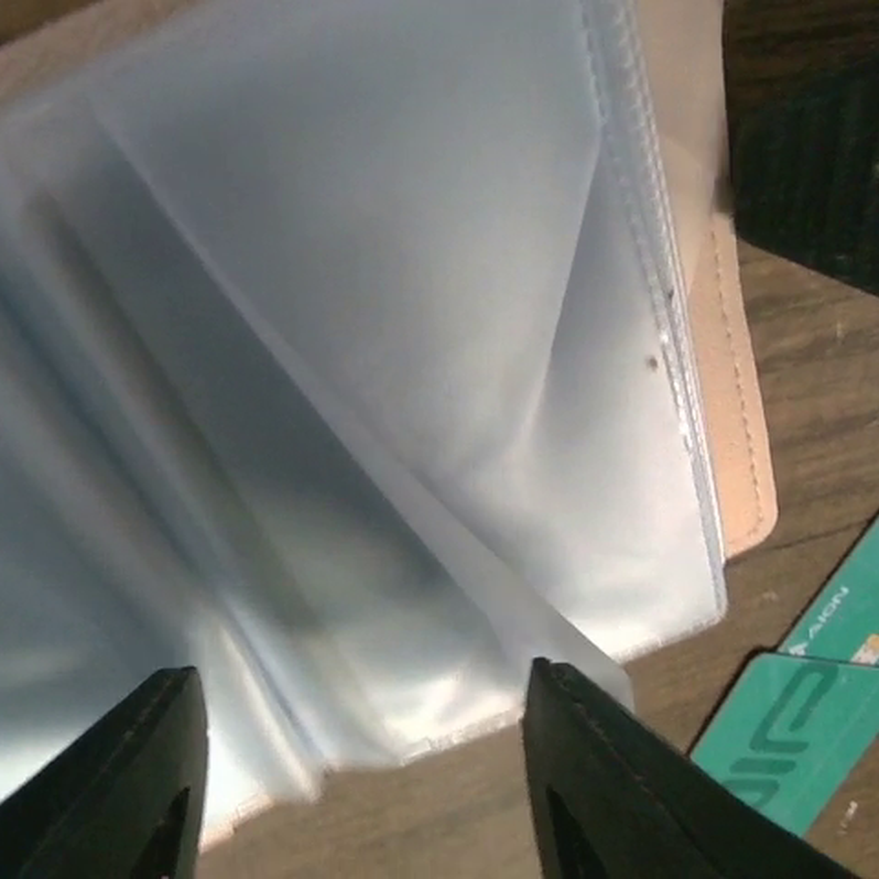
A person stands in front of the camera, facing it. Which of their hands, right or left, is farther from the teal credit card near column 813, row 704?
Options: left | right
right
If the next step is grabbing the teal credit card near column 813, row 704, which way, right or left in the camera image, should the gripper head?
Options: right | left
right
